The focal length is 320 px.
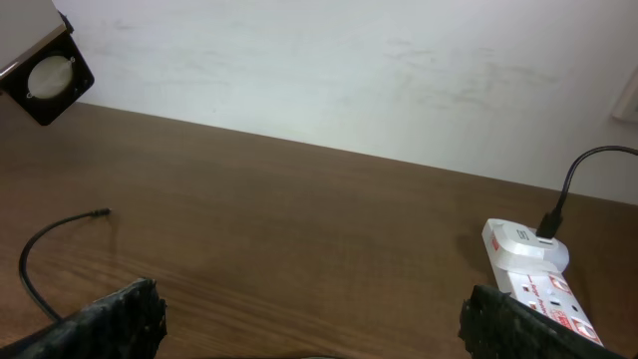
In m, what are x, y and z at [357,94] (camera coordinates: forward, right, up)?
(0.584, 0.074, 0.152)

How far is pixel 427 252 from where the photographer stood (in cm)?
38.9

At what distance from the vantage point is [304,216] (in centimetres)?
43.0

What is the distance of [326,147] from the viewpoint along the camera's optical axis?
2.108 ft

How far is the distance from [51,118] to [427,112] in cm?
52.6

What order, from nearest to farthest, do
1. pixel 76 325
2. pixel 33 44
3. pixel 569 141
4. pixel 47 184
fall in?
1. pixel 76 325
2. pixel 33 44
3. pixel 47 184
4. pixel 569 141

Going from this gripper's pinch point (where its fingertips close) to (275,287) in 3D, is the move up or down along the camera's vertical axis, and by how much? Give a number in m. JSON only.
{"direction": "down", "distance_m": 0.073}

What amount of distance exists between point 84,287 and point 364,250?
11.17 inches

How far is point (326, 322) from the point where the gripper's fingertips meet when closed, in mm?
217

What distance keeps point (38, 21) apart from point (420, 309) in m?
0.409

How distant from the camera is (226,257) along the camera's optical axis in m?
0.348

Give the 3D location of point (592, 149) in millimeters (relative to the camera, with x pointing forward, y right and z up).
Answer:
(529, 456, 49)

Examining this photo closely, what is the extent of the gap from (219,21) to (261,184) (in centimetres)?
32.1

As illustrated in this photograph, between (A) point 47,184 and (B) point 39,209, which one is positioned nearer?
(B) point 39,209

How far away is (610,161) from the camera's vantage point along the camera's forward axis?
53.8 centimetres

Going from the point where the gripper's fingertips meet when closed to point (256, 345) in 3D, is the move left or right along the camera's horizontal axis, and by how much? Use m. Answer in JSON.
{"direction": "left", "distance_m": 0.049}

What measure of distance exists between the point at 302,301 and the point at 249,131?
0.436 meters

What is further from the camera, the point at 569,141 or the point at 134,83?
the point at 134,83

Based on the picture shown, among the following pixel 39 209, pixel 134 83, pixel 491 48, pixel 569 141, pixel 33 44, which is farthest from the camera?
pixel 134 83

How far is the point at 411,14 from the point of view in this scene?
510 mm

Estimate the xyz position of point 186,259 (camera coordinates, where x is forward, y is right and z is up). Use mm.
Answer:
(339, -136, -85)

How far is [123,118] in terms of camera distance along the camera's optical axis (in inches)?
26.37

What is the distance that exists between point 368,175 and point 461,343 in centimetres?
31.5

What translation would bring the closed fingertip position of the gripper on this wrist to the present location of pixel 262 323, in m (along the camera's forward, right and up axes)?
(0.187, -0.047, -0.092)

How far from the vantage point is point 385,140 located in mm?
610

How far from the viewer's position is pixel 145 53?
0.641 meters
